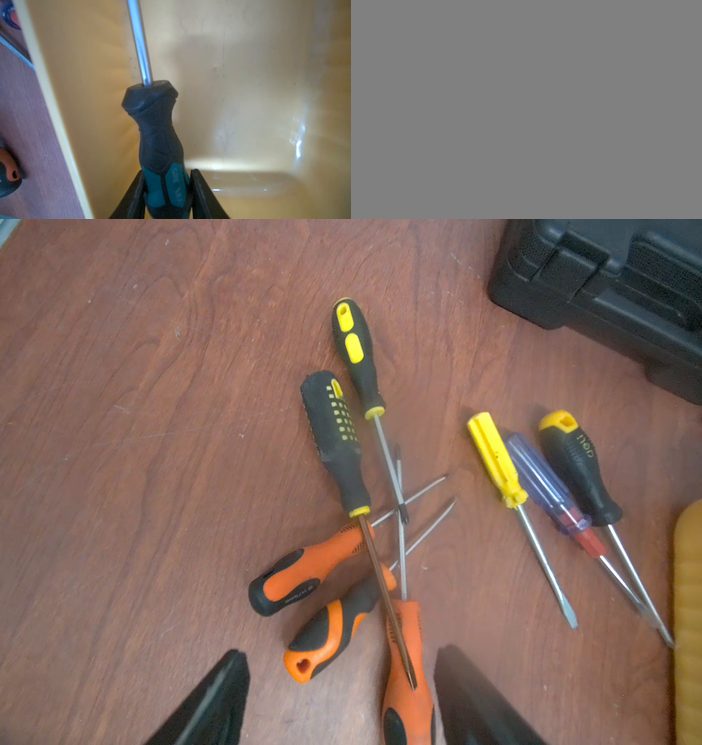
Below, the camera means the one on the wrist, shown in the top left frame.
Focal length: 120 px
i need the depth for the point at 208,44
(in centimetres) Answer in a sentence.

The camera is separated from the point at 208,44 by 9.5 centimetres.

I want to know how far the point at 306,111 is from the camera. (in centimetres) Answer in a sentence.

Along the camera's viewing axis, the point at 306,111 is 9.8 centimetres out.

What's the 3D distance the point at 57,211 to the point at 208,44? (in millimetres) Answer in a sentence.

In the real scene, the point at 57,211 and the point at 208,44 are separated by 273 millimetres, point to point.

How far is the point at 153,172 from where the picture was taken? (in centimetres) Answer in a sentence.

From the viewpoint of this photo, the point at 153,172 is 6.8 centimetres away.

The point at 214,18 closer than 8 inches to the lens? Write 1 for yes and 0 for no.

1

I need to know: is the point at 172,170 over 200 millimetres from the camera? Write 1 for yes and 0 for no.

0

